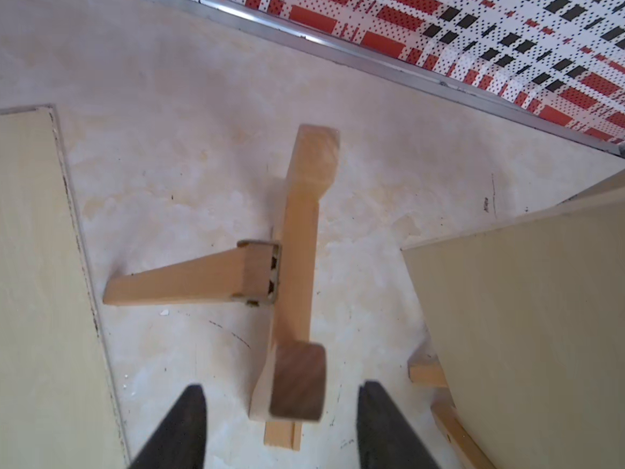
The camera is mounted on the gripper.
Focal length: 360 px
the small light-wood easel at pixel <259, 273> depth estimate - 14.1 centimetres.
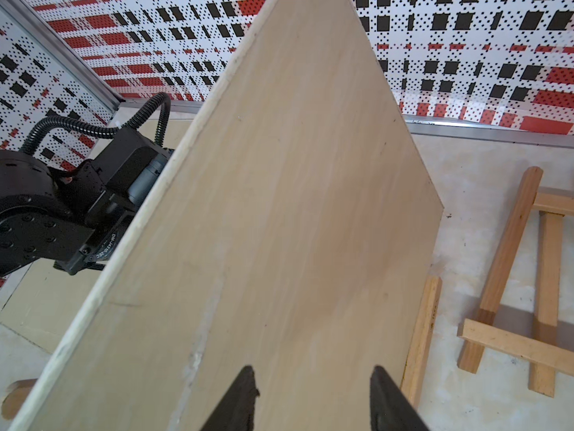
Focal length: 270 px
the plywood board at pixel <267, 267> depth estimate - 15.0 centimetres.
